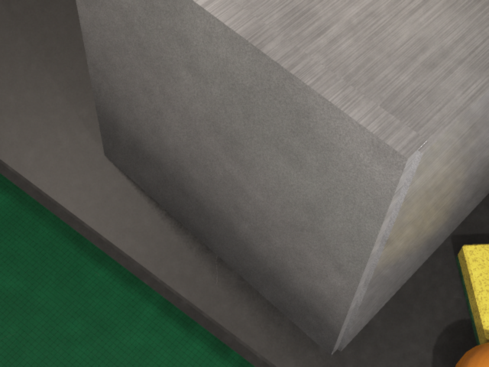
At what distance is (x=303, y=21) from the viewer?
0.449m

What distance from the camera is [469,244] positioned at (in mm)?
702

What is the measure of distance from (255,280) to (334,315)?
93 millimetres

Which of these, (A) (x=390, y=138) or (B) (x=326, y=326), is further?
(B) (x=326, y=326)

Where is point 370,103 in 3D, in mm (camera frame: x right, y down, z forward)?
(68, -43, 418)

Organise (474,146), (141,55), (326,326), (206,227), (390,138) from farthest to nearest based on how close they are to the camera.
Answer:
1. (206,227)
2. (326,326)
3. (141,55)
4. (474,146)
5. (390,138)

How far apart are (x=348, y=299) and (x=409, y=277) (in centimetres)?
14.6

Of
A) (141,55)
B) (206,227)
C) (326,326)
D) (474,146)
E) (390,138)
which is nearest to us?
(390,138)

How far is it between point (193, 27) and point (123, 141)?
226 mm

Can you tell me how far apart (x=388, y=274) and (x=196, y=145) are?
0.171 meters

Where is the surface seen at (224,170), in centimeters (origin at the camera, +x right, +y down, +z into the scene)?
(-1.5, -0.9, 56.6)

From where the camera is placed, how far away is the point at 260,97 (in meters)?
0.466

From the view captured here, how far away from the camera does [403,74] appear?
1.413 ft

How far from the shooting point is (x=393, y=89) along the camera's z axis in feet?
1.393

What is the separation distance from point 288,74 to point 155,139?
8.54 inches

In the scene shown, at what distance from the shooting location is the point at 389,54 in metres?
0.438

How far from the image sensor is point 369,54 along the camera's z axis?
1.435 ft

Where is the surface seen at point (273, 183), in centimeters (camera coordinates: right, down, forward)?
(1.9, 0.0, 52.3)

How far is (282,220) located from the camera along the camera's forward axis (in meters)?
0.548

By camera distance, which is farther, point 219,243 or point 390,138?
point 219,243

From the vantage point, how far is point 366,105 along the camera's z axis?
41.7 centimetres

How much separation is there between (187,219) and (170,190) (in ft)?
0.102

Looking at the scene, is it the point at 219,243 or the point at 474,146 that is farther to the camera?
the point at 219,243
